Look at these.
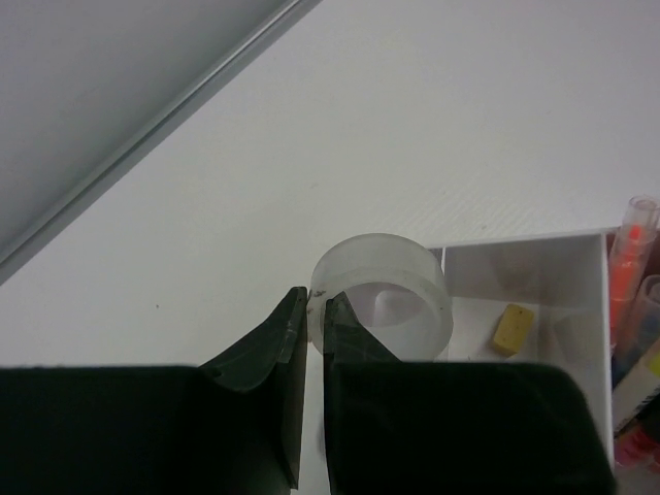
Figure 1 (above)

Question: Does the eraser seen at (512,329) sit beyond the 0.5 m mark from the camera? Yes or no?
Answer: No

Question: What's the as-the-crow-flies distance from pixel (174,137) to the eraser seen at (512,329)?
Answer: The distance is about 0.306 m.

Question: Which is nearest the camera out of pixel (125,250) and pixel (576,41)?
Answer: Pixel (576,41) sits closer.

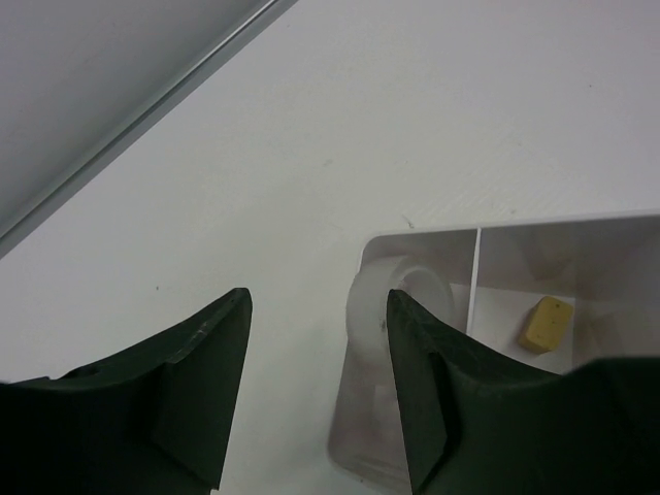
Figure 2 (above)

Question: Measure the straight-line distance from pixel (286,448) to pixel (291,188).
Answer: They're about 0.158 m apart.

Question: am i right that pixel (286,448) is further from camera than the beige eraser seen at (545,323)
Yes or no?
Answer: Yes

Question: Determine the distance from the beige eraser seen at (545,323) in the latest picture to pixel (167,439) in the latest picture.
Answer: approx 0.170 m

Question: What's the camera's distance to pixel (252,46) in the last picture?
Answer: It's about 0.320 m away.

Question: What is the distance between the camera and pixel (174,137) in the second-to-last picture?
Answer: 0.350 m.

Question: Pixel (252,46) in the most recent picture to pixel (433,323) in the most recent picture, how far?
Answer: approx 0.295 m

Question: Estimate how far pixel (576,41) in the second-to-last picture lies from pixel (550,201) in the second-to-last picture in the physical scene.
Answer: Around 0.120 m.

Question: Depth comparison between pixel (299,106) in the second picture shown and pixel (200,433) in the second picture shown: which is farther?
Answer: Pixel (299,106) in the second picture shown is the more distant one.

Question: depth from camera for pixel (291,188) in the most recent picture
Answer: Looks like 0.269 m.

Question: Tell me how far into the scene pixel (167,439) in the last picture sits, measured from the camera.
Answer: About 0.078 m from the camera.

